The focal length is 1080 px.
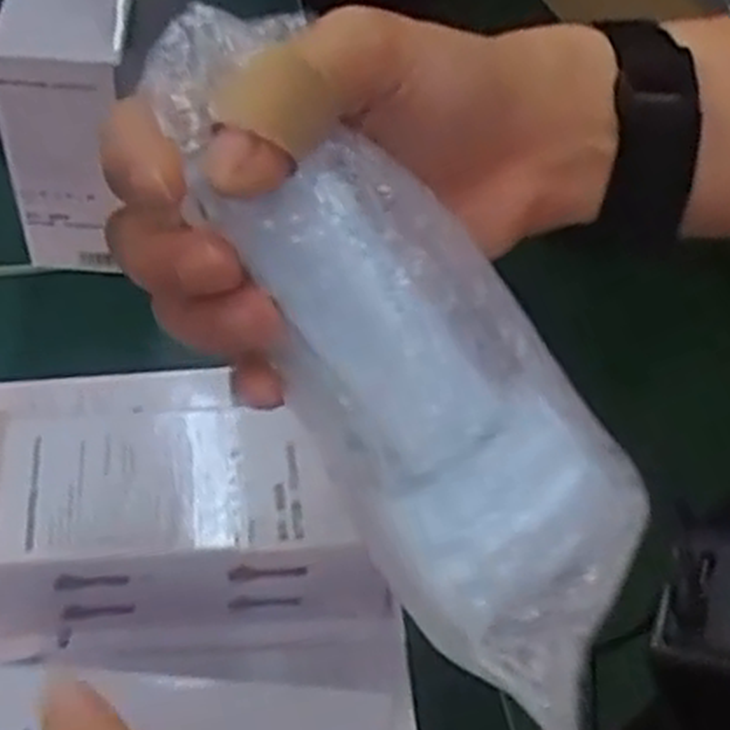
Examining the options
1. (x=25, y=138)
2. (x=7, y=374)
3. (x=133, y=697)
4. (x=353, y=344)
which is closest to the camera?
(x=353, y=344)

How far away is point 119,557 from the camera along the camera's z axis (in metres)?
0.424

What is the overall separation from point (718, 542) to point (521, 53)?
0.202 metres

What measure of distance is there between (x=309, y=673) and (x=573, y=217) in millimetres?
258

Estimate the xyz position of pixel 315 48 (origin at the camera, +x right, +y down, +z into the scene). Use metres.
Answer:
(-0.012, -0.075, 0.258)

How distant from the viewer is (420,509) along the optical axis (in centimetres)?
27.3

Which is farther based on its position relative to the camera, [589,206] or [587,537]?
[589,206]

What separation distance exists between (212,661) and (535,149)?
0.921 ft

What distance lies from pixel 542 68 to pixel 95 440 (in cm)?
25.1

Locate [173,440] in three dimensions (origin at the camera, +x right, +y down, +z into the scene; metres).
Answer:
(-0.082, 0.033, 0.459)

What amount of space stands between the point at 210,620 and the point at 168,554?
0.063m

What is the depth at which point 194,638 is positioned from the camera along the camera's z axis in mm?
473

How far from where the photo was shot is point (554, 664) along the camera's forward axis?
0.280m

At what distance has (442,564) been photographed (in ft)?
0.903

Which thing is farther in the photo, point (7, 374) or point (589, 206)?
point (7, 374)

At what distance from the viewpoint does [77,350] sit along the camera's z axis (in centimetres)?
72.4

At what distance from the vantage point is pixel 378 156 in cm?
27.5

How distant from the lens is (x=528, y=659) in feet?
0.910

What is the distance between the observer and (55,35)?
0.579m

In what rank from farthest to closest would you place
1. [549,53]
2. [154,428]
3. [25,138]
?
[25,138] > [154,428] > [549,53]

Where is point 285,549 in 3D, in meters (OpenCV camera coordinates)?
(-0.032, 0.075, 0.434)

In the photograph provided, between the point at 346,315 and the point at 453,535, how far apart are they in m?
0.062

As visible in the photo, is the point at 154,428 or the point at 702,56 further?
the point at 154,428
